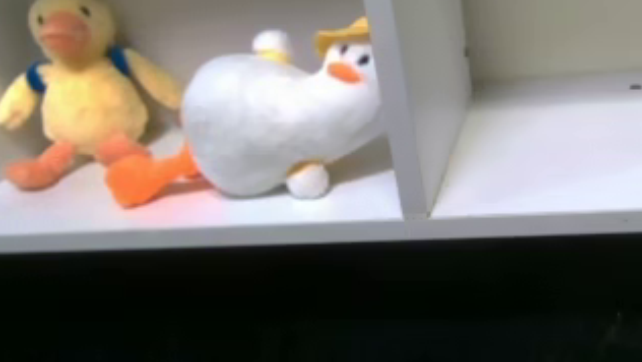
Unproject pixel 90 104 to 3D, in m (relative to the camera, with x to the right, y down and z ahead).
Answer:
(-0.146, -0.049, 0.471)

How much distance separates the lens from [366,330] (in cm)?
39.0

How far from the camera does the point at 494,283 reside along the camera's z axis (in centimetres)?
39.7

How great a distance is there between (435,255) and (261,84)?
0.171 metres

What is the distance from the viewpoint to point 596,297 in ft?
1.184

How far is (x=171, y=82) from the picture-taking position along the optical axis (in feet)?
1.642

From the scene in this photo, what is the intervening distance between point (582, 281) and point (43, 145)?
379mm

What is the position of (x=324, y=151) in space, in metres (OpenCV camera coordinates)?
(0.003, -0.015, 0.352)

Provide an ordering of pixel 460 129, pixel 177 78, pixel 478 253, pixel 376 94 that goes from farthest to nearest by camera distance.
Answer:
pixel 177 78, pixel 478 253, pixel 460 129, pixel 376 94

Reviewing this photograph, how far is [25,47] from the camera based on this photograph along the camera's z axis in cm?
51.6

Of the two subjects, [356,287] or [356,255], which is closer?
[356,287]

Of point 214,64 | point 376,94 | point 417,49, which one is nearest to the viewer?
point 417,49

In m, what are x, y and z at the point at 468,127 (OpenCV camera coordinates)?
(0.092, -0.033, 0.403)

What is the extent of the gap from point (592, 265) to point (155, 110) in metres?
0.322

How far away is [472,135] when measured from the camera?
0.392 meters

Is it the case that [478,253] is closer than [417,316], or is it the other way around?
[417,316]

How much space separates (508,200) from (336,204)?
0.089 meters

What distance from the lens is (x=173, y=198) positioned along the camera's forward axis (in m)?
0.397

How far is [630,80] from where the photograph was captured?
419mm

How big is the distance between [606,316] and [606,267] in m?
0.045

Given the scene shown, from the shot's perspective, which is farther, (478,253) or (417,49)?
(478,253)

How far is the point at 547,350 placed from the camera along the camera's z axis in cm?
33.5

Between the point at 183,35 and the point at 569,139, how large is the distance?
0.924 feet
